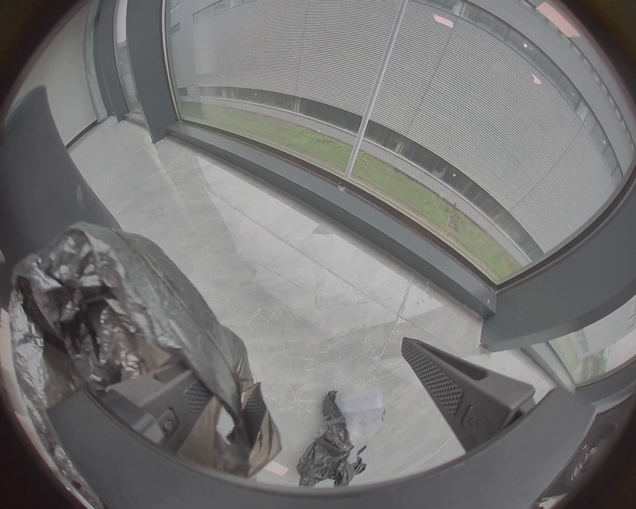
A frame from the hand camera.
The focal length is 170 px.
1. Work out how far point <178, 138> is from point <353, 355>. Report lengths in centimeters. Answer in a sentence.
The segment joining point <178, 138> and point <353, 355> has a length of 95 cm.
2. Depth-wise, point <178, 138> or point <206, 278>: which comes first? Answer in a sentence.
The nearer to the camera, of point <178, 138> and point <206, 278>, is point <206, 278>.
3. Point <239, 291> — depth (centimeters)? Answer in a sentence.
The photo places point <239, 291> at a depth of 30 cm.
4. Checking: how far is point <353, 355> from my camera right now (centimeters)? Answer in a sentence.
The camera sees point <353, 355> at a depth of 27 cm.
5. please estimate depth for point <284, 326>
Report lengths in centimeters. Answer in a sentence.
In camera coordinates, point <284, 326> has a depth of 28 cm.
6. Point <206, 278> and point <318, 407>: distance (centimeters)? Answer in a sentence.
Measured point to point, point <206, 278> and point <318, 407> are 31 cm apart.
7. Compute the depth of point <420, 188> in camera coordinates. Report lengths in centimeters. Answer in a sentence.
The distance between the lens and point <420, 188> is 31 cm.
